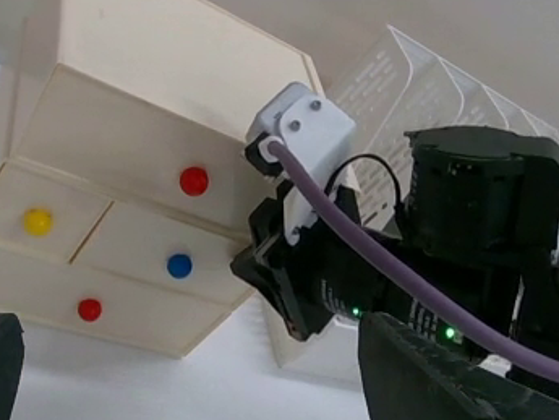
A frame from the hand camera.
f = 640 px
1. the camera and the point at [472, 333] less than 4.9in apart? (yes/no)
No.
2. Say whether the point at [456, 184] sits closer to the lens than the point at [311, 253] does. (yes/no)
Yes.
3. ok so the point at [31, 289] and the point at [91, 90], which one is further away from the camera in this shot
point at [31, 289]
4. If I'm looking through this camera, how far away is the point at [452, 7], in inches? Digits only.
31.1
5. What distance is the point at [412, 341] from the camera at, in inches? Digits only.
4.8
